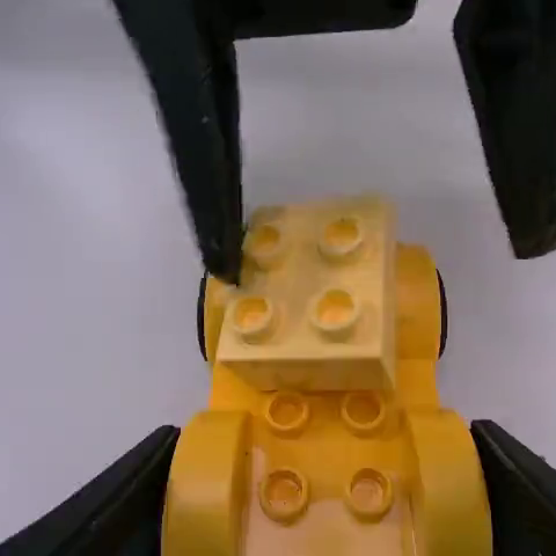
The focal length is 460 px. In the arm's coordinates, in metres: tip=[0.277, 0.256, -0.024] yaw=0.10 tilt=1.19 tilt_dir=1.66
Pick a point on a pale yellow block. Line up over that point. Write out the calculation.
Pale yellow block: pixel (307, 290)
Spot straight below the gripper: (329, 449)
Gap right in the picture ≈ -0.005 m
Gap up in the picture ≈ 0.023 m
Picture right, in the arm's axes = (cos(yaw), sin(yaw)) = (cos(0.10), sin(0.10)) = (0.995, 0.100)
Picture up, in the arm's axes = (-sin(yaw), cos(yaw)) = (-0.100, 0.995)
Move = gap right × picture right + gap up × picture up = -0.005 × (0.995, 0.100) + 0.023 × (-0.100, 0.995) = (-0.007, 0.022) m
New position = tip + move = (0.277, 0.256) + (-0.007, 0.022) = (0.270, 0.278) m
Length of the move = √((-0.007)² + 0.022²) = 0.023 m
Already lined up (within 0.02 m)? 0.023 ≥ 0.02, so no
